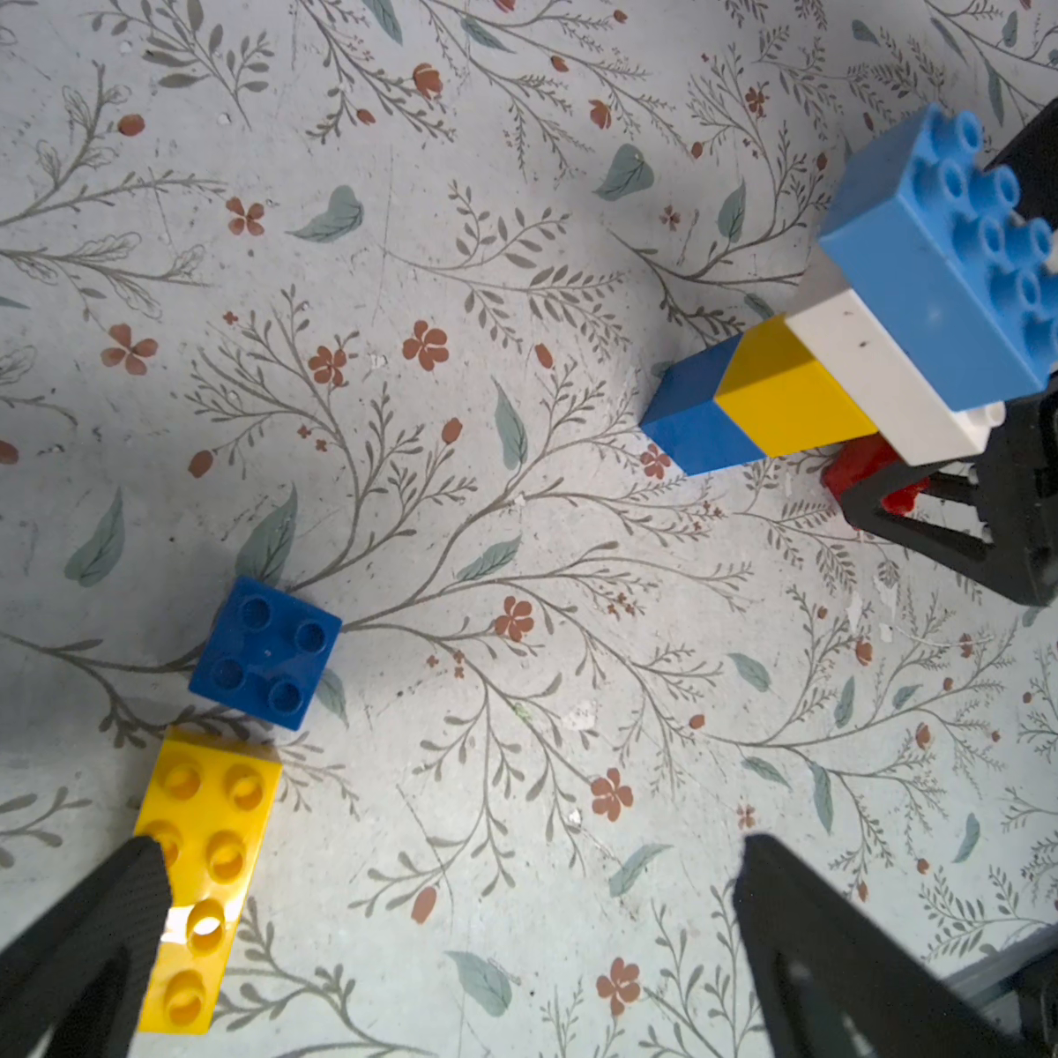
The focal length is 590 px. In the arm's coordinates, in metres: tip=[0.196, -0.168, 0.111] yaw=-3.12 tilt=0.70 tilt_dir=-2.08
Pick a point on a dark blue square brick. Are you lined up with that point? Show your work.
Dark blue square brick: at (274, 637)
Spot straight below the gripper: (321, 741)
Gap right in the image: about -0.017 m
Gap up in the image: about 0.031 m
Image right, in the arm's axes = (cos(yaw), sin(yaw)) = (cos(-3.12), sin(-3.12)) = (-1.000, -0.022)
Image up, in the arm's axes = (-sin(yaw), cos(yaw)) = (0.022, -1.000)
Move = gap right * image right + gap up * image up = -0.017 * (-1.000, -0.022) + 0.031 * (0.022, -1.000) = (0.018, -0.031) m
Target = tip + move = (0.196, -0.168) + (0.018, -0.031) = (0.214, -0.199) m
Distance to move = sqrt(0.018^2 + (-0.031)^2) = 0.036 m
Lined up (within 0.02 m)? 0.036 >= 0.02, so no
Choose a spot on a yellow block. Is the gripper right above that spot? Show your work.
Yellow block: at (786, 402)
Spot straight below the gripper: (321, 741)
Gap right in the image: about 0.131 m
Gap up in the image: about 0.098 m
Image right, in the arm's axes = (cos(yaw), sin(yaw)) = (cos(-3.12), sin(-3.12)) = (-1.000, -0.022)
Image up, in the arm's axes = (-sin(yaw), cos(yaw)) = (0.022, -1.000)
Move = gap right * image right + gap up * image up = 0.131 * (-1.000, -0.022) + 0.098 * (0.022, -1.000) = (-0.129, -0.101) m
Target = tip + move = (0.196, -0.168) + (-0.129, -0.101) = (0.067, -0.269) m
Distance to move = sqrt((-0.129)^2 + (-0.101)^2) = 0.164 m
Lined up (within 0.02 m)? 0.164 >= 0.02, so no
